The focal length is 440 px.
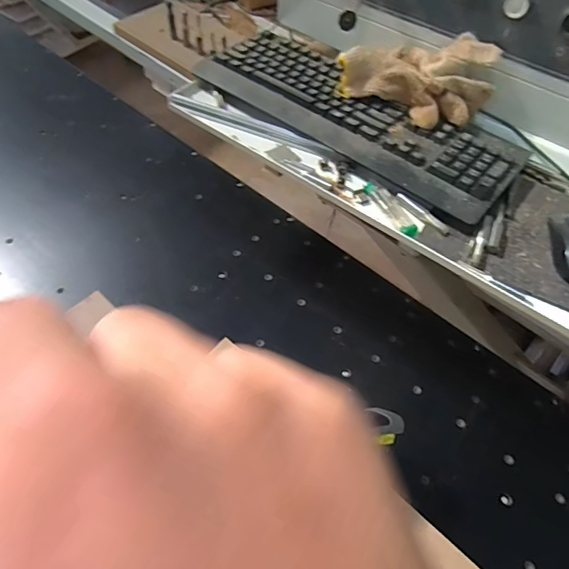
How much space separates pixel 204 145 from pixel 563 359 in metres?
1.806

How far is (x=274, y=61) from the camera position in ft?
2.093

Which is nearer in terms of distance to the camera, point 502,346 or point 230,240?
point 230,240

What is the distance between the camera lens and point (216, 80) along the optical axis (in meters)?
0.632

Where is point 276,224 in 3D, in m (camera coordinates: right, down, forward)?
(-0.015, -0.106, 0.784)

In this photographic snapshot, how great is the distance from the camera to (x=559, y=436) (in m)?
0.603

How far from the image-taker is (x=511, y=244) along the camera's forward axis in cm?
49.5

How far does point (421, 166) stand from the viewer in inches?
20.68

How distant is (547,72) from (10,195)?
0.855m

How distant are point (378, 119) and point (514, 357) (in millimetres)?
881

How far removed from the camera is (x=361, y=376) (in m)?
0.639

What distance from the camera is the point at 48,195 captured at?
2.653ft

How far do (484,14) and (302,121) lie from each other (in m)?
0.246

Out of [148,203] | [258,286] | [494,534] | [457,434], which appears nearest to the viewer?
[494,534]

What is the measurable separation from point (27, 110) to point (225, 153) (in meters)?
1.440

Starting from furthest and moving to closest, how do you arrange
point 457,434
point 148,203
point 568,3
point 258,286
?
1. point 148,203
2. point 258,286
3. point 457,434
4. point 568,3

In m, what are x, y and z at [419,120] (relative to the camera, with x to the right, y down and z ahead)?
(0.171, -0.207, 0.561)

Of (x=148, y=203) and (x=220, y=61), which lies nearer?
(x=220, y=61)

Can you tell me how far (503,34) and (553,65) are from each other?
69mm

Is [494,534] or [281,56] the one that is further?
[281,56]

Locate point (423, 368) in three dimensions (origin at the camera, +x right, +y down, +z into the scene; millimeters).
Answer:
(203, 124, 651)

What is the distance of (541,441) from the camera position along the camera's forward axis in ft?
1.972

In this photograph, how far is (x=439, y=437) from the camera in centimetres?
59.3
